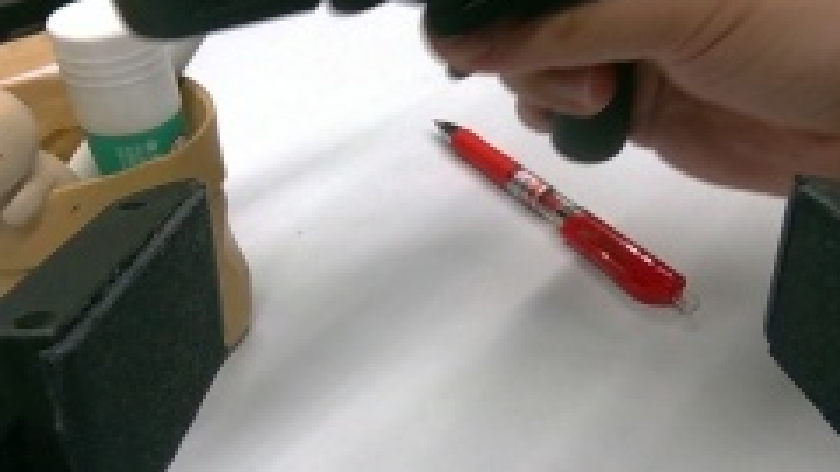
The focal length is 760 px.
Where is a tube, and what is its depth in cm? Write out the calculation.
Pixel: (113, 75)
Opposite edges: (72, 96), (174, 59)
Apparent span = √((174 - 72)² + (96 - 59)²) = 109 px
True span ≈ 2.5 cm
Depth = focal length × true span / apparent span = 760 × 2.5 / 109 = 17.4 cm
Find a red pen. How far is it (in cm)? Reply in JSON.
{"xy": [568, 211], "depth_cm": 28.7}
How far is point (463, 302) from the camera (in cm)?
26.1
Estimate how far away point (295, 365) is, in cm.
23.8
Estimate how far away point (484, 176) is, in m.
0.320
